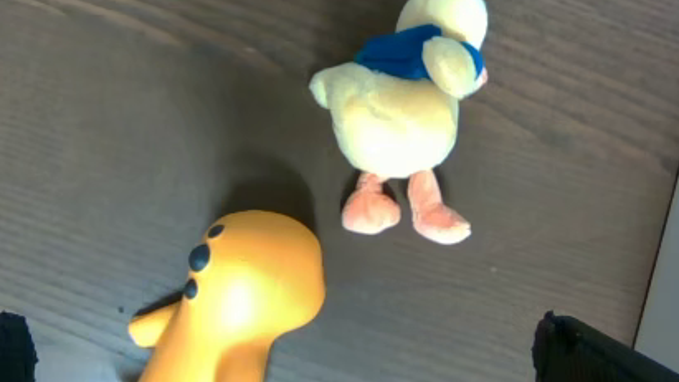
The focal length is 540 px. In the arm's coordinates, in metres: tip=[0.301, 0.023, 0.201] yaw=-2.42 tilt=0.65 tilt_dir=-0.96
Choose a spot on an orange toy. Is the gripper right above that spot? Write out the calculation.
Orange toy: at (253, 293)
Where the gripper would land: (249, 291)
Gap right in the image: about 0.002 m
Gap up in the image: about -0.001 m
Image right, in the arm's axes = (cos(yaw), sin(yaw)) = (cos(-2.42), sin(-2.42)) = (-0.751, -0.661)
Image up, in the arm's axes = (-sin(yaw), cos(yaw)) = (0.661, -0.751)
Move = gap right * image right + gap up * image up = 0.002 * (-0.751, -0.661) + (-0.001) * (0.661, -0.751) = (-0.002, -0.001) m
Goal = tip + move = (0.301, 0.023) + (-0.002, -0.001) = (0.299, 0.022) m
Distance to move = sqrt((-0.002)^2 + (-0.001)^2) = 0.002 m
Lined up (within 0.02 m)? 0.002 < 0.02, so yes
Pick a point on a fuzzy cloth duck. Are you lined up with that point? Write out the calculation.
Fuzzy cloth duck: at (390, 95)
Where the gripper would land: (249, 291)
Gap right in the image: about 0.067 m
Gap up in the image: about 0.093 m
Image right, in the arm's axes = (cos(yaw), sin(yaw)) = (cos(-2.42), sin(-2.42)) = (-0.751, -0.661)
Image up, in the arm's axes = (-sin(yaw), cos(yaw)) = (0.661, -0.751)
Move = gap right * image right + gap up * image up = 0.067 * (-0.751, -0.661) + 0.093 * (0.661, -0.751) = (0.011, -0.114) m
Goal = tip + move = (0.301, 0.023) + (0.011, -0.114) = (0.312, -0.091) m
Distance to move = sqrt(0.011^2 + (-0.114)^2) = 0.115 m
Lined up (within 0.02 m)? 0.115 >= 0.02, so no
